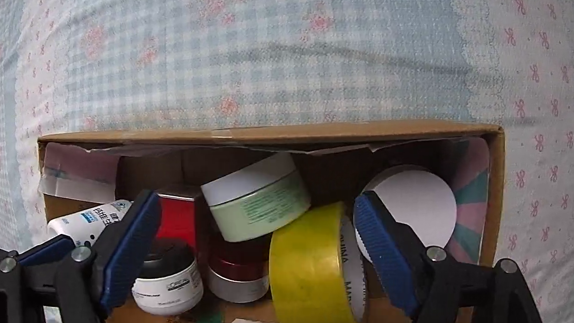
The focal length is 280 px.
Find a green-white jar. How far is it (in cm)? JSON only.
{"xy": [256, 199], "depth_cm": 16.9}
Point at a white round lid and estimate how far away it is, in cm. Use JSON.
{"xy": [418, 197], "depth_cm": 14.4}
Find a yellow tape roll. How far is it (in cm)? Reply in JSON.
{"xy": [318, 281], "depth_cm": 13.0}
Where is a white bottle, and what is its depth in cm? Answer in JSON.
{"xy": [84, 227], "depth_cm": 16.6}
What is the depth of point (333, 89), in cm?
21.1
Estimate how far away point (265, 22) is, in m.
0.225
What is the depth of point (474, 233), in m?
0.113
